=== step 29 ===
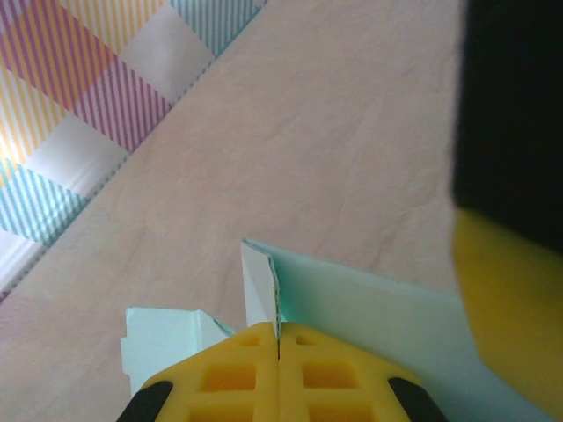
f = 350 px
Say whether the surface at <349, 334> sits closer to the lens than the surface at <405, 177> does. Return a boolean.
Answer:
true
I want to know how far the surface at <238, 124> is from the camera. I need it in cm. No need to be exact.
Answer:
35 centimetres
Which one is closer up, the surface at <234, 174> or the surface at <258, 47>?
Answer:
the surface at <234, 174>
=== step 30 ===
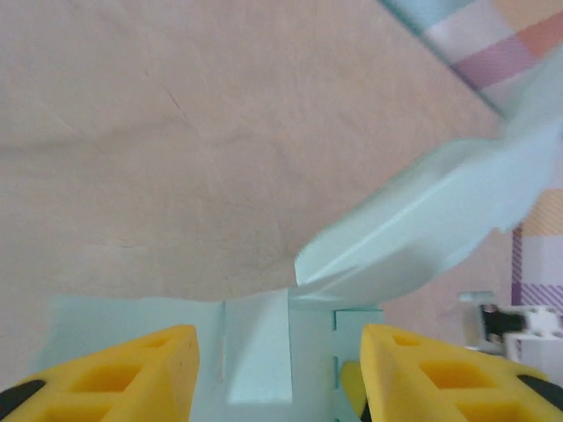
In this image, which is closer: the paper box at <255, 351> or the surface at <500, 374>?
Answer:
the surface at <500, 374>
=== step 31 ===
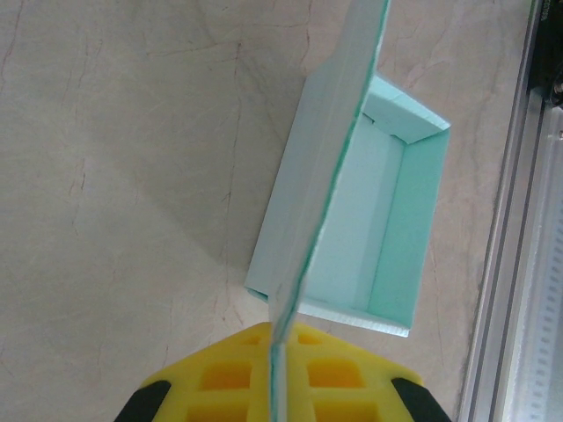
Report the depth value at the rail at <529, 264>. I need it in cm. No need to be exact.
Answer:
35 centimetres
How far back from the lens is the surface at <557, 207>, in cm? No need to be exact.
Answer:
38 centimetres
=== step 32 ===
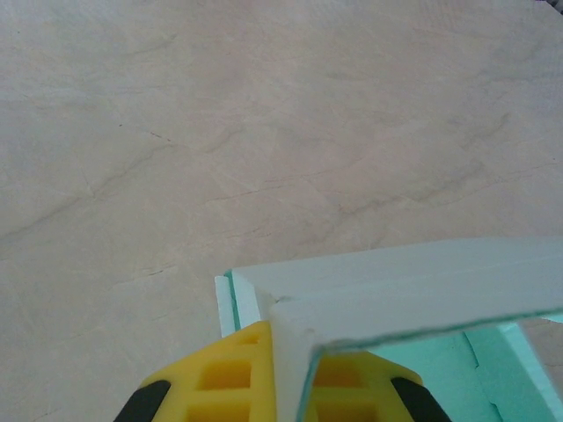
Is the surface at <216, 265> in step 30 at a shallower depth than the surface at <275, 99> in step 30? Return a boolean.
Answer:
true
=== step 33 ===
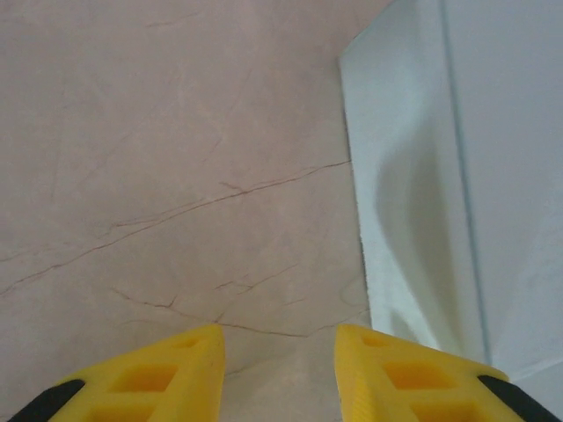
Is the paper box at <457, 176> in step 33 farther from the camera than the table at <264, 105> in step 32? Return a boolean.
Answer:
false
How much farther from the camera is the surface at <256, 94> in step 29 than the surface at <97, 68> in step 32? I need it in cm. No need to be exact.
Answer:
6 centimetres
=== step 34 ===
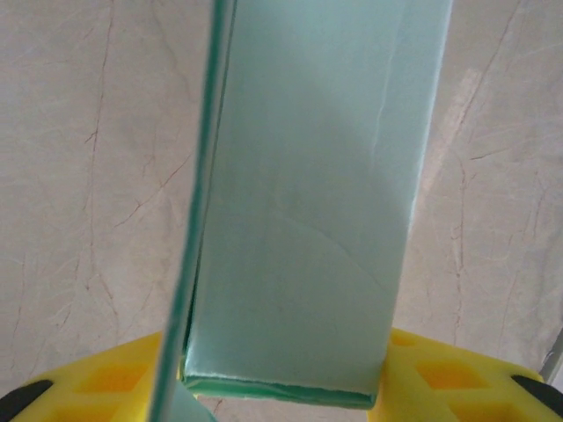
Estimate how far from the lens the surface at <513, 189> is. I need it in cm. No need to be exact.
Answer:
17 centimetres
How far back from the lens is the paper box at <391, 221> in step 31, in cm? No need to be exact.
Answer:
26 centimetres
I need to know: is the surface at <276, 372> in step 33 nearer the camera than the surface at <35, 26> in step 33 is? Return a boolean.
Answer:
false
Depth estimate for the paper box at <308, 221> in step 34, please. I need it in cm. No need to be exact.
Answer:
7 centimetres
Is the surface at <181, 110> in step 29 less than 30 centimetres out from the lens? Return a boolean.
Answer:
false
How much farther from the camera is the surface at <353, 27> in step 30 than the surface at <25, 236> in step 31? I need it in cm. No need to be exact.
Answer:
24 centimetres
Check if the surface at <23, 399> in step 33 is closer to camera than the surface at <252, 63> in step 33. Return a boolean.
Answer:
true
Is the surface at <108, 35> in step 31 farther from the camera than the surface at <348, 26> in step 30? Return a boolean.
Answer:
false
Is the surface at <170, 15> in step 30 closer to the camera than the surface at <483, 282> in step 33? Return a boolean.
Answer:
false
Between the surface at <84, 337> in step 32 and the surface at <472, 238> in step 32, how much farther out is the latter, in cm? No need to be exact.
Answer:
8 centimetres
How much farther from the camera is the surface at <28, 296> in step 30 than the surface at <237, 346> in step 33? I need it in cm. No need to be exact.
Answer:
10 centimetres
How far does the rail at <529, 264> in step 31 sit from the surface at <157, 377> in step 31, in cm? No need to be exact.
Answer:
41 centimetres
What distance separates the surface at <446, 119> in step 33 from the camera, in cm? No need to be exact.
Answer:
8 centimetres
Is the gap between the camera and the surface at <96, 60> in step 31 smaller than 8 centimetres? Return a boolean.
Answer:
false
